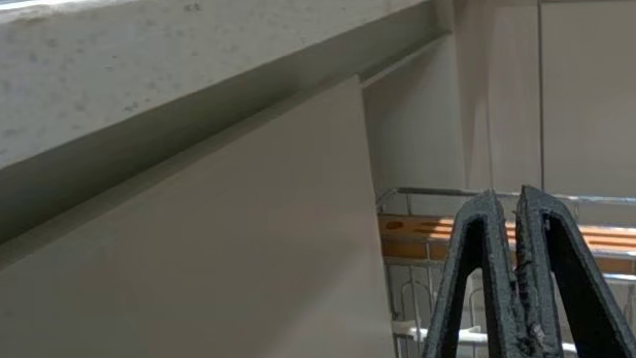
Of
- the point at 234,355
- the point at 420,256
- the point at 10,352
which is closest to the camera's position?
the point at 10,352

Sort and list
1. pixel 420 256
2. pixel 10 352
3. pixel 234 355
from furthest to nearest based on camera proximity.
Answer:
pixel 420 256 → pixel 234 355 → pixel 10 352

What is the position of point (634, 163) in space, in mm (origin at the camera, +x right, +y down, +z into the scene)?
(371, -21, 743)

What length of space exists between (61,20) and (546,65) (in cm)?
63.4

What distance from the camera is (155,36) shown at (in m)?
0.26

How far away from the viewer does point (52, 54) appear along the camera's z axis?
0.22m

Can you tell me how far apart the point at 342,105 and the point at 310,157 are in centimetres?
5.5

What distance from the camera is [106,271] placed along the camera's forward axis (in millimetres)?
269

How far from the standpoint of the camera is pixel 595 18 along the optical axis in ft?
2.34

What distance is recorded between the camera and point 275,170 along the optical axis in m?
0.38

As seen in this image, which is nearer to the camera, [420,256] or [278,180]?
[278,180]

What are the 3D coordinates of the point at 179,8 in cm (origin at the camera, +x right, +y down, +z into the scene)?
(-5.0, -6.3, 27.0)

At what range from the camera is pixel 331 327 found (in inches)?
17.42

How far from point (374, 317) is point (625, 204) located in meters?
0.42

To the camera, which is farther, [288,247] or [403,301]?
[403,301]

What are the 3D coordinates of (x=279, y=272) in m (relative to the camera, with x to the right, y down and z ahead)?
(-0.021, 0.053, 0.383)

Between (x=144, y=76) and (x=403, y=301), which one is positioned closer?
(x=144, y=76)

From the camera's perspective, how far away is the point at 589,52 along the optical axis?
0.73 metres

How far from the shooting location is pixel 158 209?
29.4 cm

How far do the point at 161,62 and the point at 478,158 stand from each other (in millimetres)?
597

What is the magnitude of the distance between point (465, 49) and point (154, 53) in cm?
53.6

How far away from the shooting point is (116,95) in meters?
0.24

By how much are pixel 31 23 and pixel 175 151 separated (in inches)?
4.76
